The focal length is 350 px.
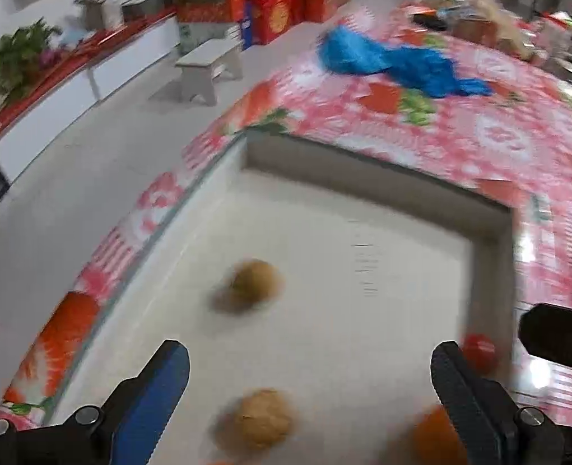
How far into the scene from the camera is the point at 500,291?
0.189 m

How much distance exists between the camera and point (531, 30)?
945mm

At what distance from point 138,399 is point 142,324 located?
0.123 meters

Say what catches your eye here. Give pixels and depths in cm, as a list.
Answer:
- round tan-brown fruit (252, 283): 19.0 cm
- shallow white rectangular tray (362, 198): 25.0 cm

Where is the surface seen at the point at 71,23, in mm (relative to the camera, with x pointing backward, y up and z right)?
(-1230, 1040, -1073)

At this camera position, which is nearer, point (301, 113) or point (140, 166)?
point (301, 113)

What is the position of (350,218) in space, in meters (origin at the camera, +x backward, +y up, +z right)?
(-0.238, 0.010, 0.045)

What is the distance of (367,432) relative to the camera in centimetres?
15.2

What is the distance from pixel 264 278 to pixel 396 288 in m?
0.082

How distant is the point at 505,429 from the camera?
5.8 cm

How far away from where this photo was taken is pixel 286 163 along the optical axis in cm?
26.0

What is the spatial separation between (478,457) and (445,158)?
279 millimetres

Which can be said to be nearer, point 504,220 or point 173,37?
point 504,220

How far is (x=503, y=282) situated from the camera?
0.622 feet

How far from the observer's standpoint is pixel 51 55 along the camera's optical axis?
3.699 feet

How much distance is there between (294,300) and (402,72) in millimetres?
331

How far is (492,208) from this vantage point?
0.696ft

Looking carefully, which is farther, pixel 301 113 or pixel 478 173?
pixel 301 113
